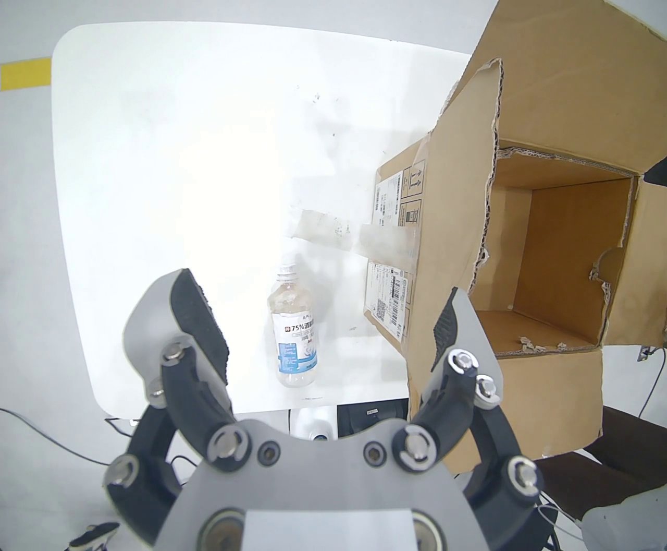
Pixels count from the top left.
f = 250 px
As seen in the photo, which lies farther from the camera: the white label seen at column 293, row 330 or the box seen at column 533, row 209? The box
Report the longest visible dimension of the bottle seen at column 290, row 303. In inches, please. Around 7.8 inches
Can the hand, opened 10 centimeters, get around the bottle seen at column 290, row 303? Yes
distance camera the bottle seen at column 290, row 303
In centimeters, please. Around 35.1 centimeters
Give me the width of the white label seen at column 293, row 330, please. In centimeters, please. Around 5.5 centimeters
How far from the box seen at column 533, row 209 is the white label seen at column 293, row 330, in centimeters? Around 47.1 centimeters
